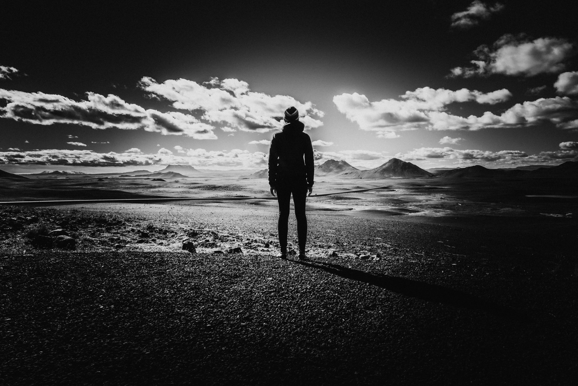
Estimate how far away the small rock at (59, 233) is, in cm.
395.1
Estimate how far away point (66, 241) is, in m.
3.537
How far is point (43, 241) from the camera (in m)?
3.508
